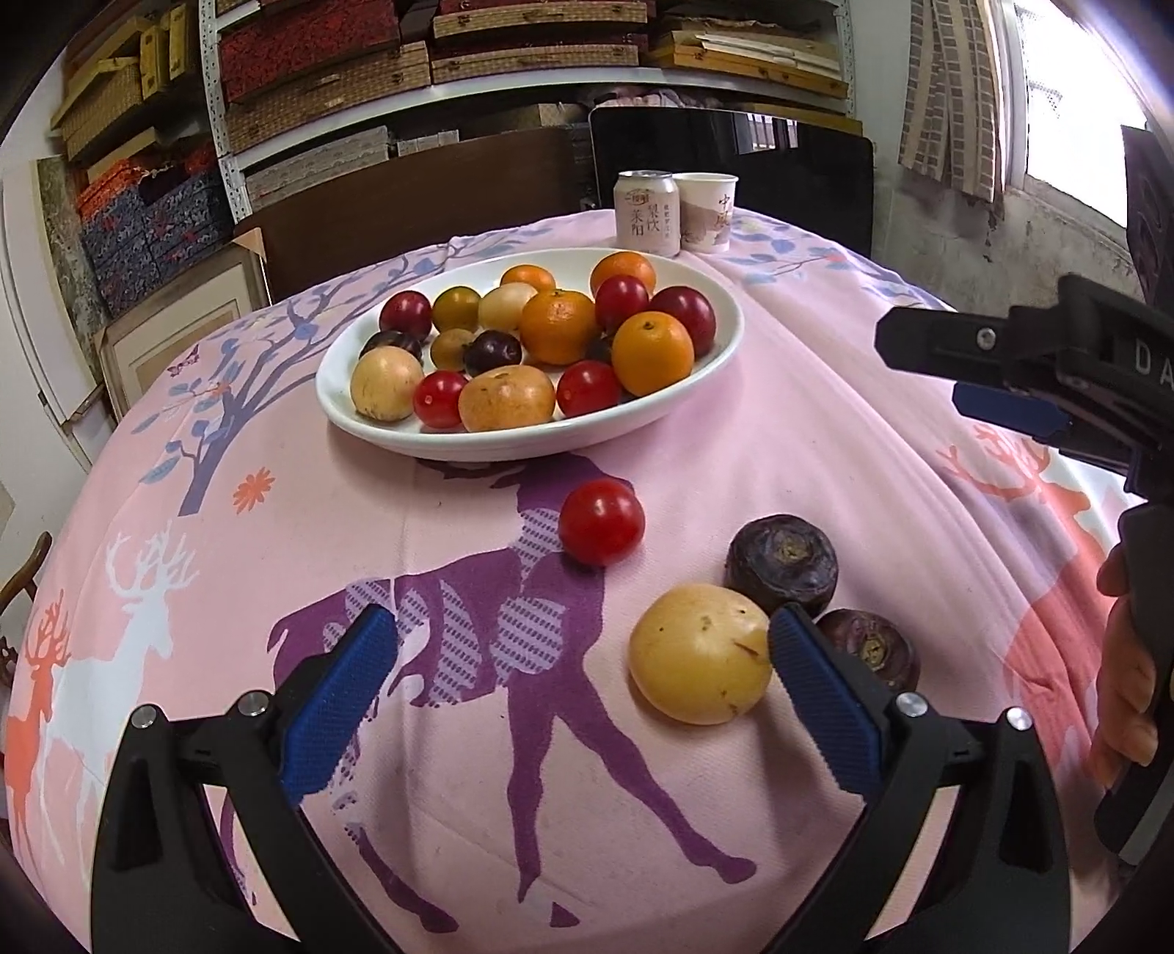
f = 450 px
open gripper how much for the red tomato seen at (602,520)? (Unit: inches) Looks like 1.2 inches.
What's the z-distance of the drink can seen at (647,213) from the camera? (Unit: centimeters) 37.0 centimeters, roughly.
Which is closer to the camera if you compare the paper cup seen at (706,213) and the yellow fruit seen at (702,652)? That would be the yellow fruit.
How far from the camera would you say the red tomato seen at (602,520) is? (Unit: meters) 0.151 meters from the camera.
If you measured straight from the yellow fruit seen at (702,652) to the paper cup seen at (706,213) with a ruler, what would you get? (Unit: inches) About 17.1 inches, straight-line.
